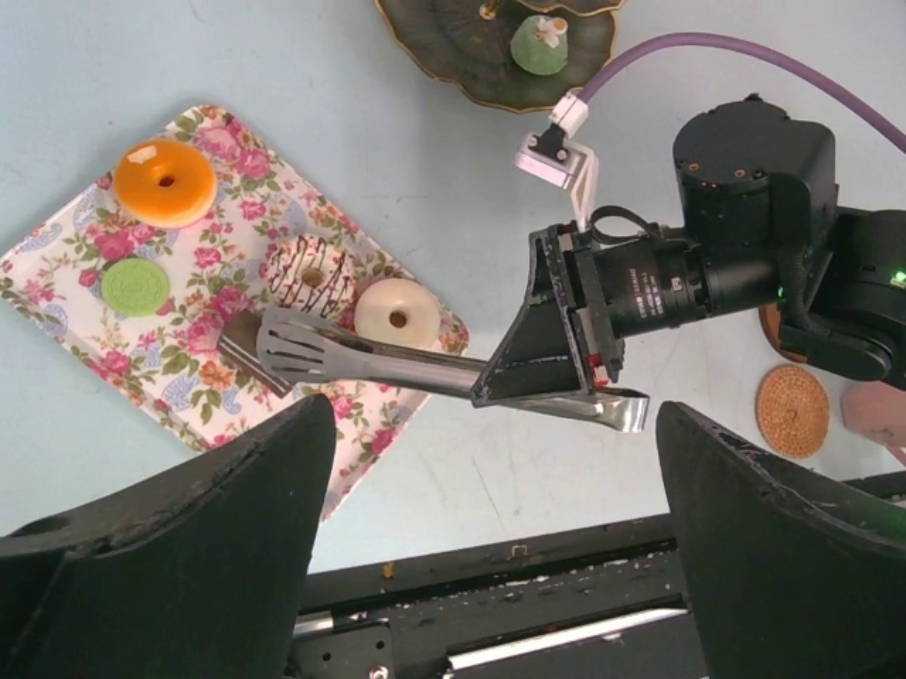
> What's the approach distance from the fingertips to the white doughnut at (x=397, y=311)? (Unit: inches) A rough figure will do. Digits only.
10
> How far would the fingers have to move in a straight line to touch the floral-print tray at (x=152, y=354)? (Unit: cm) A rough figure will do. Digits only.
40
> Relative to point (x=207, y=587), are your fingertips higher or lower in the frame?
Higher.
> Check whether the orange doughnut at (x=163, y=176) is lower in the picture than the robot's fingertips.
Nope.
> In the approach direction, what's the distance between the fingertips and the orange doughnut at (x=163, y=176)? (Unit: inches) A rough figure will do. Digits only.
12
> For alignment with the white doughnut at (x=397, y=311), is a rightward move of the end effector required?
Nope.
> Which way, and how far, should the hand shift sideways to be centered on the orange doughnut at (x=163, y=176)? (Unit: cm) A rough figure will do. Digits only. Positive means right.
-24
